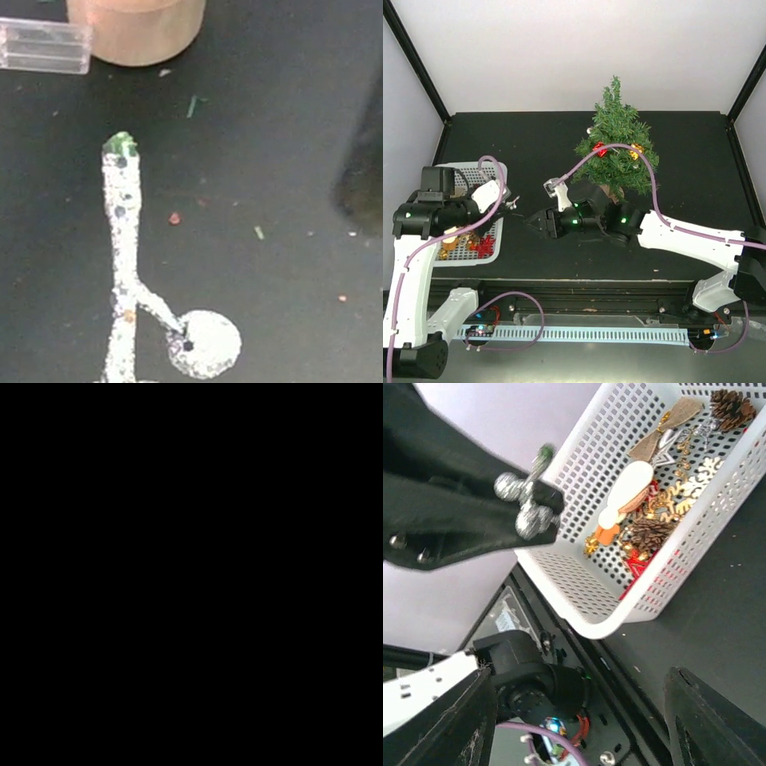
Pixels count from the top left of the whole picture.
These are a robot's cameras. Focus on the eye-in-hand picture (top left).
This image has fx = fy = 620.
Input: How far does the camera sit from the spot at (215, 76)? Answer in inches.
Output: Looks like 17.2 inches.
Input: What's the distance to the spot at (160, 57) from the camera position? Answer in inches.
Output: Somewhere near 16.8 inches.
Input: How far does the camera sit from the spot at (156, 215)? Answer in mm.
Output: It's roughly 383 millimeters from the lens.
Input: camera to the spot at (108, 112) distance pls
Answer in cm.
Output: Depth: 41.3 centimeters.
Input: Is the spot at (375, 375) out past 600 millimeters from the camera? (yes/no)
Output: no
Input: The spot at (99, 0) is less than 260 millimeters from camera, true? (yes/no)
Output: no
